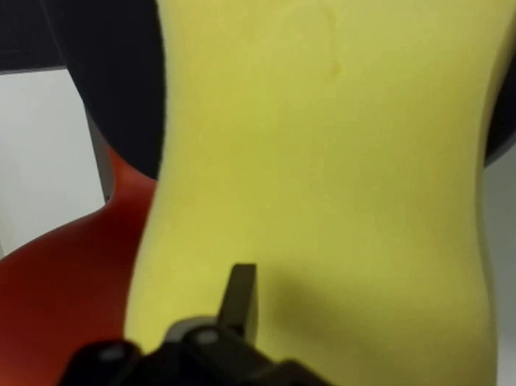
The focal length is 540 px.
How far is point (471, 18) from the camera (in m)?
0.148
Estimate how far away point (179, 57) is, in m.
0.177
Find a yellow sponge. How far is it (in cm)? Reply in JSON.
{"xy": [338, 53], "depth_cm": 15.7}
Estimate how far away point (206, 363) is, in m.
0.107
